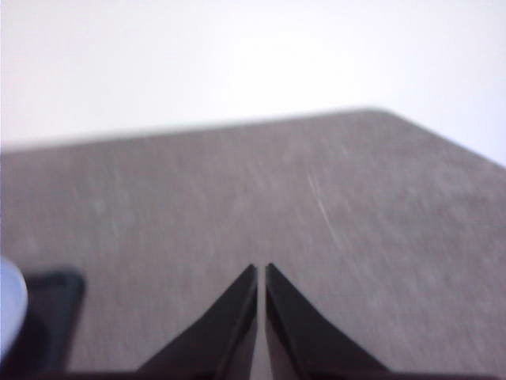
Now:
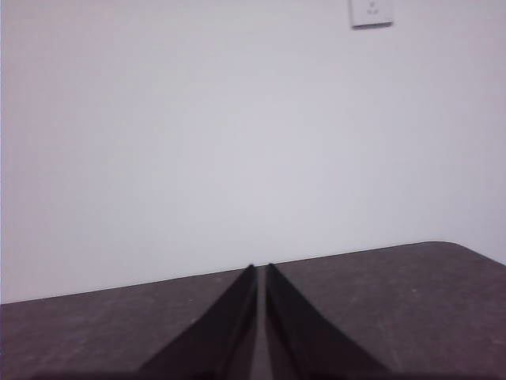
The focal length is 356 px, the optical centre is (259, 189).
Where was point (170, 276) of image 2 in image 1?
[90, 137]
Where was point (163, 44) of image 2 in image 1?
out of view
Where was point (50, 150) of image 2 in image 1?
out of view
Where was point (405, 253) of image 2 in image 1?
[339, 120]
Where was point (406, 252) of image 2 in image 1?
[340, 119]
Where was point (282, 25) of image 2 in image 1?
out of view
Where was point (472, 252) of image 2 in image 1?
[400, 120]
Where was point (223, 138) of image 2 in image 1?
out of view
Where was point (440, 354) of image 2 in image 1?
[363, 202]
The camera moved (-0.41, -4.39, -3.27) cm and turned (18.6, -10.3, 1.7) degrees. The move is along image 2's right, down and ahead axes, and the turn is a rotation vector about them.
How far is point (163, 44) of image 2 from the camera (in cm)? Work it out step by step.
Same point in image 1: out of view, so can't triangulate
Estimated depth: about 68.9 cm
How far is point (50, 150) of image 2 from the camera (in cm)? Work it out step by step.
Same point in image 1: out of view, so can't triangulate
Estimated depth: about 69.7 cm
